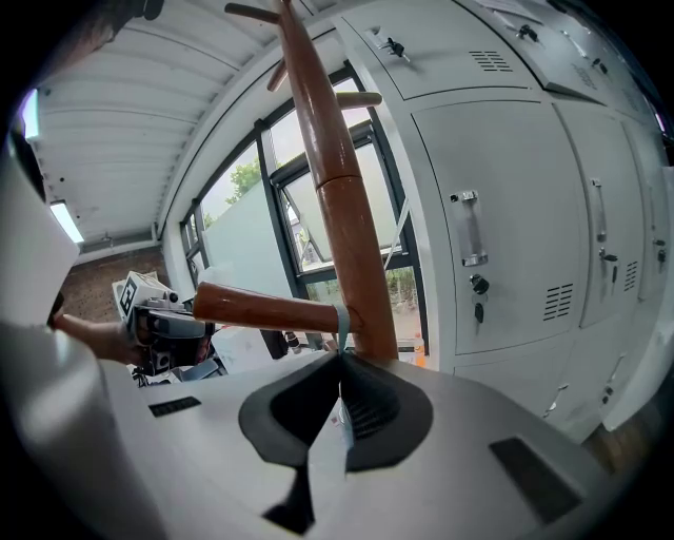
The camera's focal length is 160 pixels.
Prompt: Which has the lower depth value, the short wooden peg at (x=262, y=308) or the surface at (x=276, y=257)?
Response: Closer: the short wooden peg at (x=262, y=308)

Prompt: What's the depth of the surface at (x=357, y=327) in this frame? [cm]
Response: 11.2 centimeters.

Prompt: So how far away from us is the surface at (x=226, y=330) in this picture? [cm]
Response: 102.9 centimeters.

